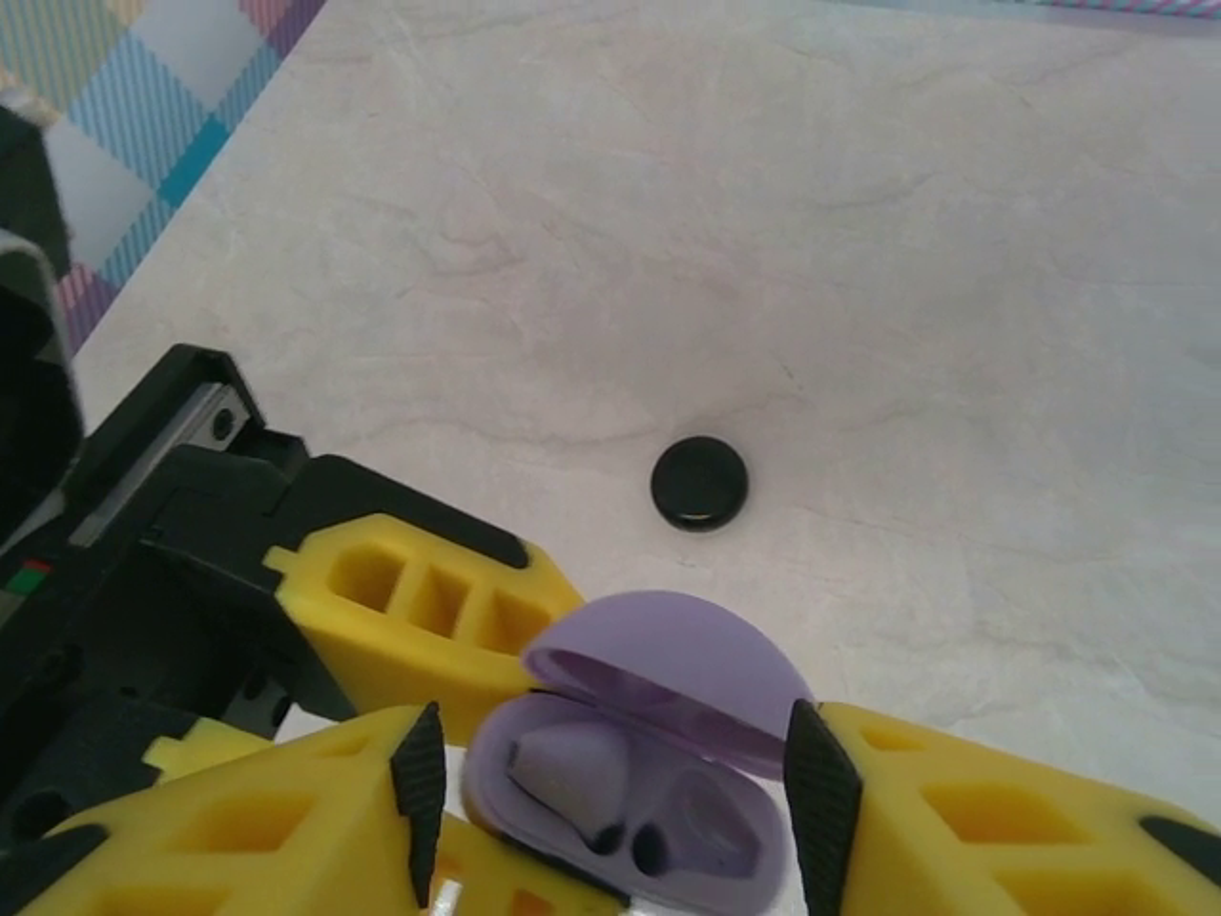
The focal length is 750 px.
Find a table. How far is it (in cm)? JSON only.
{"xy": [916, 287], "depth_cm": 39.4}
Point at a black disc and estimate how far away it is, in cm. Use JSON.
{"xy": [697, 483], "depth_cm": 37.3}
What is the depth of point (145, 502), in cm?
11.1
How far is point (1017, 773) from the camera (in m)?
0.069
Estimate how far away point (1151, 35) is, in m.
0.407
